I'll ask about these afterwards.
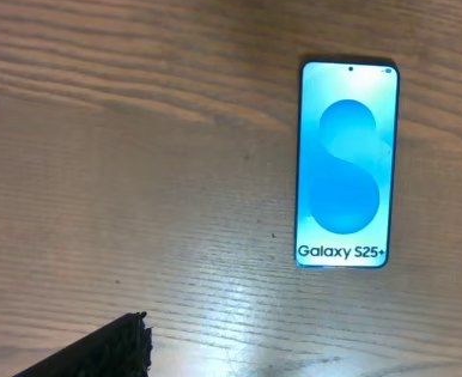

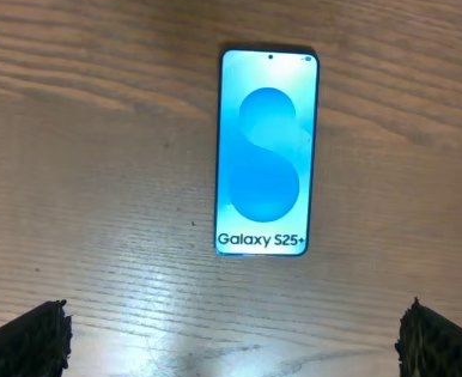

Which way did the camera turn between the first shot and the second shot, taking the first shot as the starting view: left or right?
right
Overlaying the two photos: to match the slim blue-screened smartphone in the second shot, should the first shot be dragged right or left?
left
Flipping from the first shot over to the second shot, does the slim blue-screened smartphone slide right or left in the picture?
left
